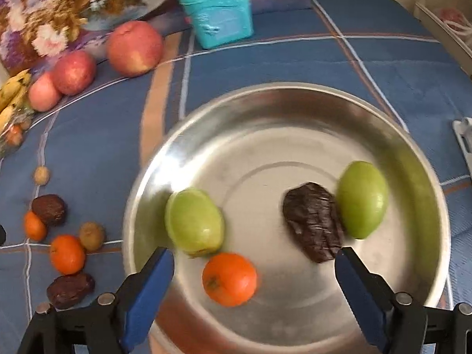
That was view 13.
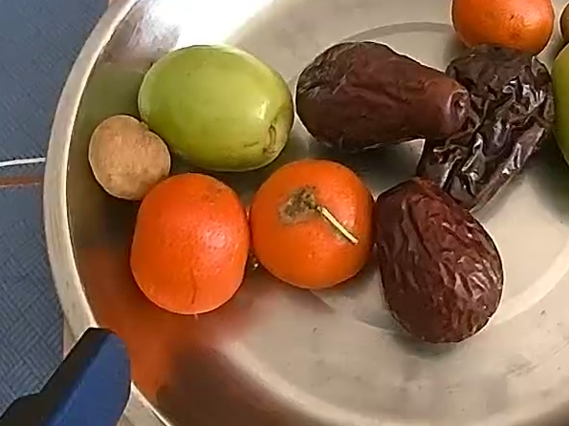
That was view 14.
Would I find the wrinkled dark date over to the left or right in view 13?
right

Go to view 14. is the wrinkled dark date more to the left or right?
right

